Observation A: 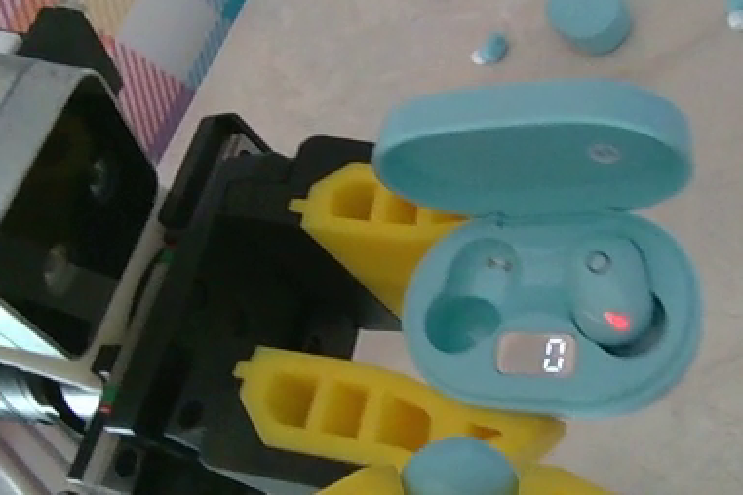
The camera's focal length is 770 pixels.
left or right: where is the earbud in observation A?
right

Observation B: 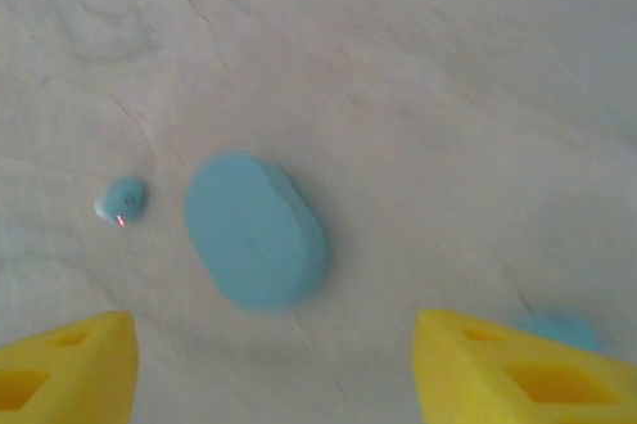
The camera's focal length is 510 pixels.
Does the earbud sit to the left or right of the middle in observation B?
left

